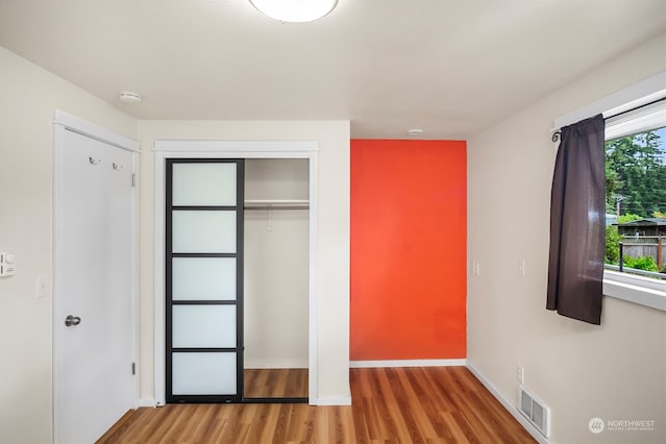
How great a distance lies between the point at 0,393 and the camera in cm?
166

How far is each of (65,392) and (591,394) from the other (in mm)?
3290

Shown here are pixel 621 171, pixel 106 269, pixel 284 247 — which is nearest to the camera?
pixel 621 171

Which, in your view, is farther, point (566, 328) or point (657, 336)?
point (566, 328)

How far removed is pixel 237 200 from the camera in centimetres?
298

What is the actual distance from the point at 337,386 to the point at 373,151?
245 centimetres

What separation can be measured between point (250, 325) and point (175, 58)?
2848 millimetres

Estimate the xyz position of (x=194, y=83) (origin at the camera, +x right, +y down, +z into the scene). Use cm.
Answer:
(-91, -90, 213)

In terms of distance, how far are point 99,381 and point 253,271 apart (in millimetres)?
1652

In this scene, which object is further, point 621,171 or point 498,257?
point 498,257

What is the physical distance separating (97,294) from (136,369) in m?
0.89

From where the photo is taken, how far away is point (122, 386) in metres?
2.71

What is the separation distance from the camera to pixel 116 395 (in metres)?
2.63

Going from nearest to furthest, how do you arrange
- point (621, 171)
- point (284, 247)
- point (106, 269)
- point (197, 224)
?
point (621, 171)
point (106, 269)
point (197, 224)
point (284, 247)

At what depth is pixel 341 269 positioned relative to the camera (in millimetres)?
2954

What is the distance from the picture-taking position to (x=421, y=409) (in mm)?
2845

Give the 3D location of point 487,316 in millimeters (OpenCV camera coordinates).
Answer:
(1544, 946, 3266)

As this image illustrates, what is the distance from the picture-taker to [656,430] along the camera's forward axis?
5.27 ft

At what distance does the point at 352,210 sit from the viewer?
12.2ft

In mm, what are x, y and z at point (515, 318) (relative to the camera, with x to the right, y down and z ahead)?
(1540, 816, 2756)

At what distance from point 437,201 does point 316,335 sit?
202 centimetres

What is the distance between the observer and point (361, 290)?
3713mm

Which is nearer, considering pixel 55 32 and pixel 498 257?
pixel 55 32
